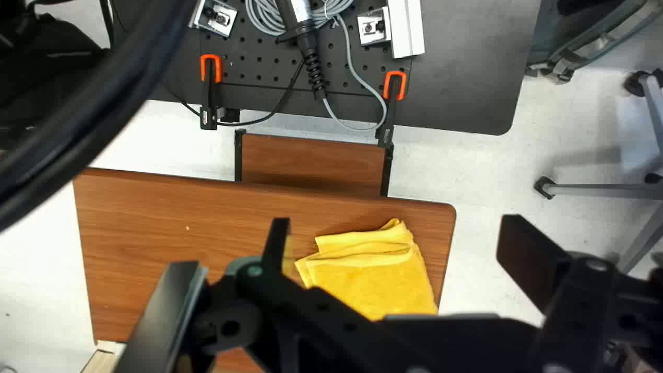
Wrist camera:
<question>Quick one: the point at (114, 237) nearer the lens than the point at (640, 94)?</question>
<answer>Yes.</answer>
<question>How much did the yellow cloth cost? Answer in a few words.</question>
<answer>Can't tell from the photo.</answer>
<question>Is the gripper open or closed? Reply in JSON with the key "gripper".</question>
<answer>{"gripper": "open"}</answer>
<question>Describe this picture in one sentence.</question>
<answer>Seen from above, a folded yellow cloth lies on a wood-grain surface beside a black perforated board with cables and orange-and-black clamps, with black gripper parts in the foreground.</answer>
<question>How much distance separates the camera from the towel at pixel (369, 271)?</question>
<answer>Depth: 590 mm.</answer>
